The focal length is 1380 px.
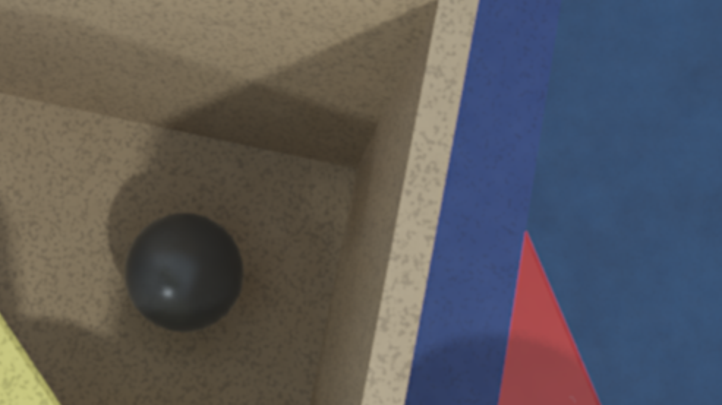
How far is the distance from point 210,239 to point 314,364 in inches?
2.48

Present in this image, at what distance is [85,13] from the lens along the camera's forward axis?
38.7 centimetres

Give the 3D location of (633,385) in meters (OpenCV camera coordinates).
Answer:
(0.252, 0.170, 1.291)

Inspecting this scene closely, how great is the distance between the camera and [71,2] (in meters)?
0.380

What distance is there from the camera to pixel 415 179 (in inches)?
12.59

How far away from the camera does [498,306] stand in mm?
490

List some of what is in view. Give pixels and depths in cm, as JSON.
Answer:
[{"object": "ball", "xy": [183, 272], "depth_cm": 43.7}]

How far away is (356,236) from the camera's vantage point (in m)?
0.426

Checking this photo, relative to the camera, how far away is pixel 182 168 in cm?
48.4

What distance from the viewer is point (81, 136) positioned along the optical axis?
19.00 inches

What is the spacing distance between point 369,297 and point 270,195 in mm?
150

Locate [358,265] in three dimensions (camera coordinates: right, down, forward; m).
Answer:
(-0.001, 0.018, 0.397)

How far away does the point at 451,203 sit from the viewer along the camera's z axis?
496 mm
